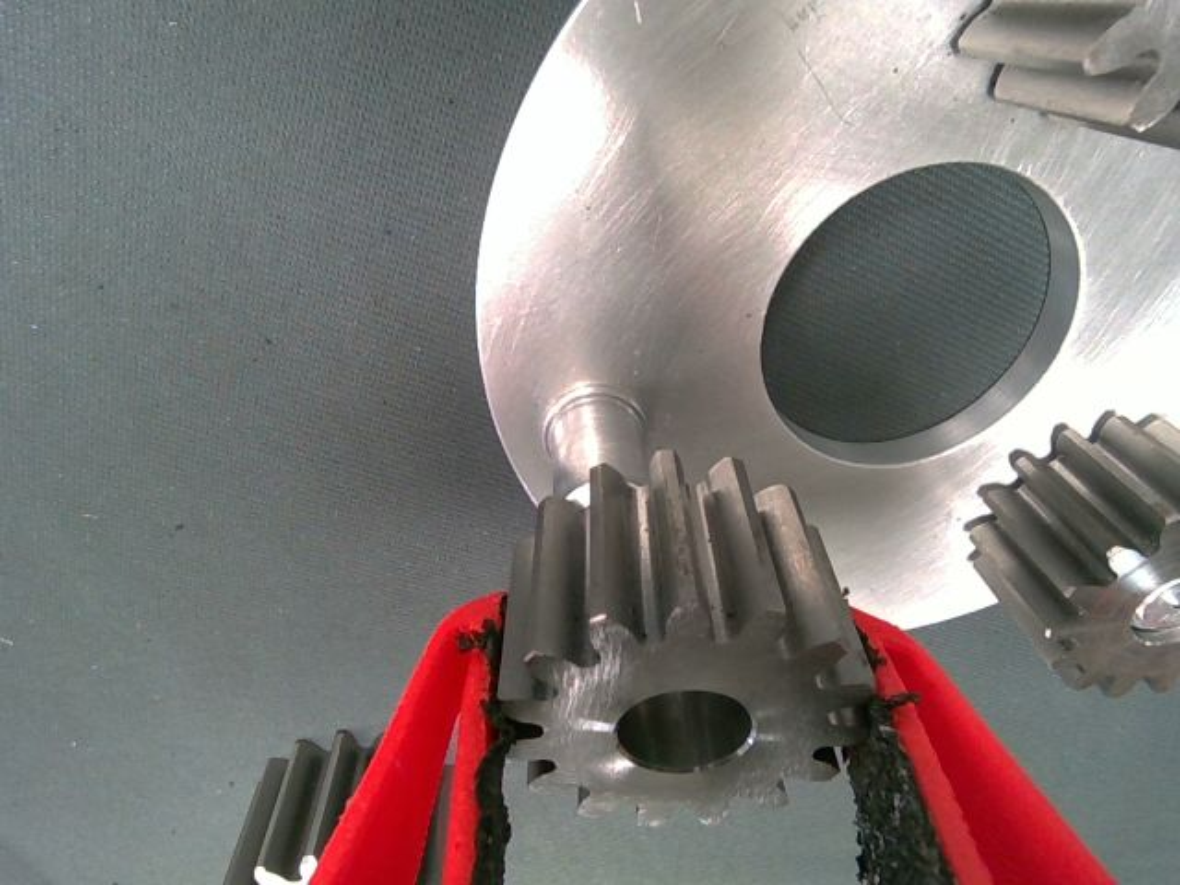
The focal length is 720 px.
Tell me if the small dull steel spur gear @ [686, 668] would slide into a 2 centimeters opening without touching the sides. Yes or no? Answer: No
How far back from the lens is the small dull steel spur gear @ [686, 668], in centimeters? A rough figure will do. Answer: Close to 7 centimeters.
